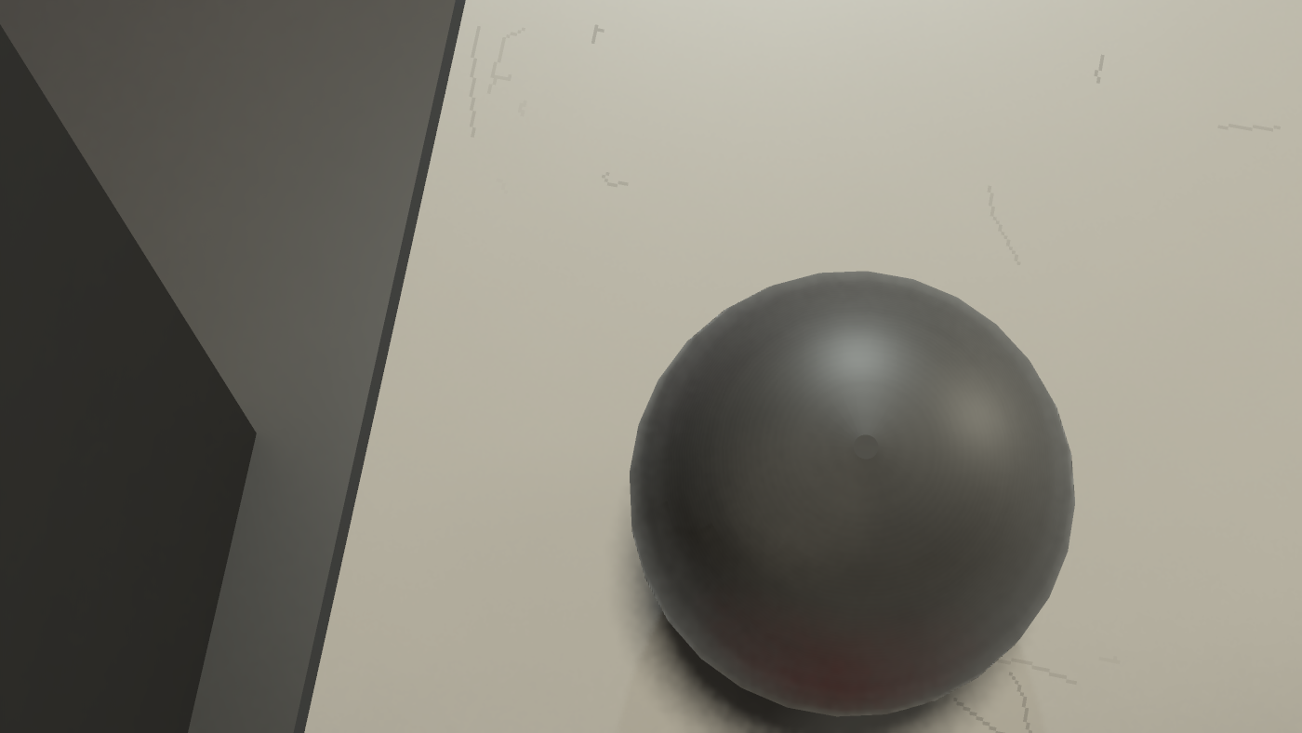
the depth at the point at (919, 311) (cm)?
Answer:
42.4
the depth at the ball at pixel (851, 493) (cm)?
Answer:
40.8
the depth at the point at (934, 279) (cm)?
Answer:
48.4
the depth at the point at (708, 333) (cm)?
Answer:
43.3
